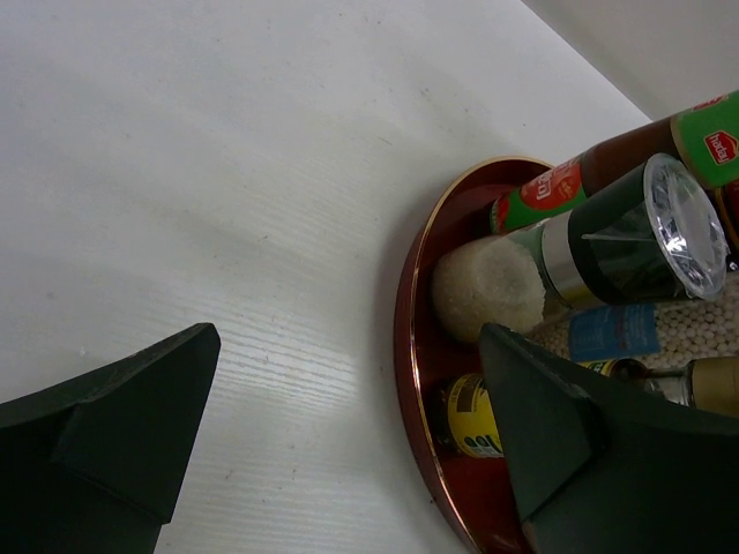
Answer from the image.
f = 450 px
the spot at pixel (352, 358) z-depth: 0.235 metres
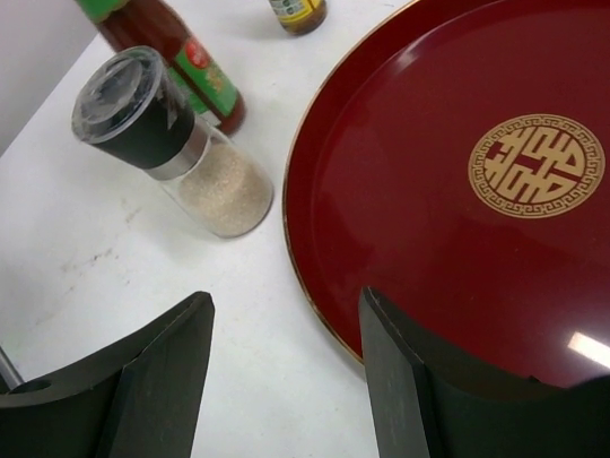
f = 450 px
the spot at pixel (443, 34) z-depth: 0.327 metres
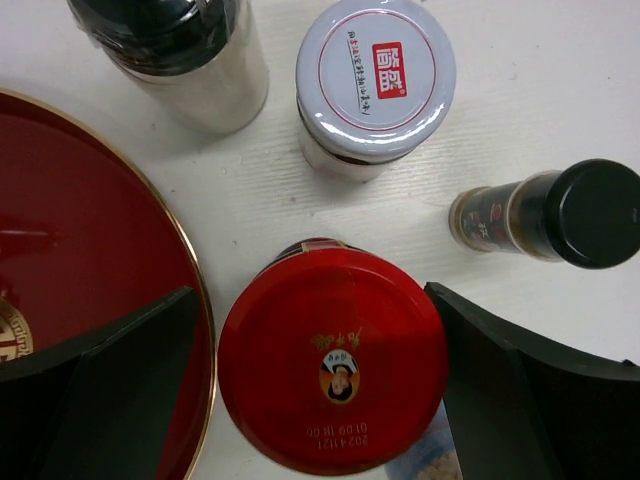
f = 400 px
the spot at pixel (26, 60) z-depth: 0.231 metres
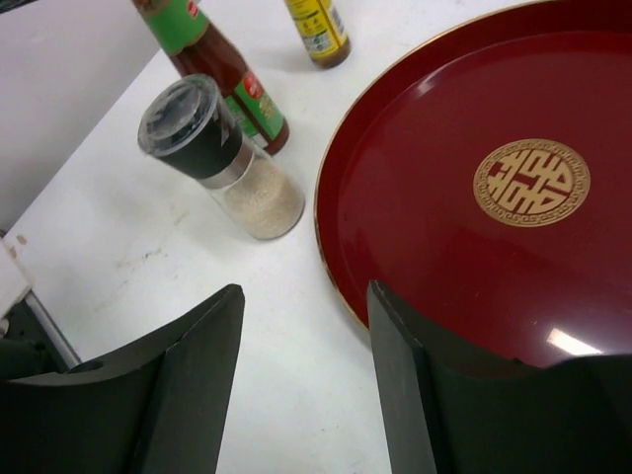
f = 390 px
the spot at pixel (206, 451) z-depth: 0.101 metres
